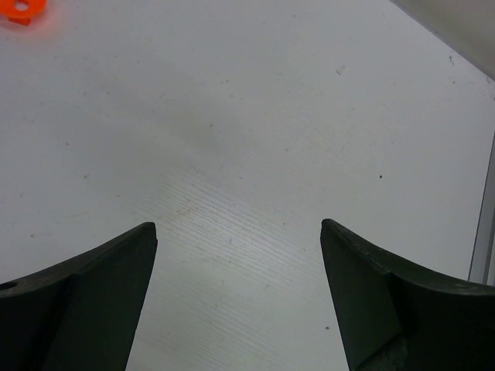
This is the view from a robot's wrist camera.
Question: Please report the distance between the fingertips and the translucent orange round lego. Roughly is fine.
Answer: about 299 millimeters

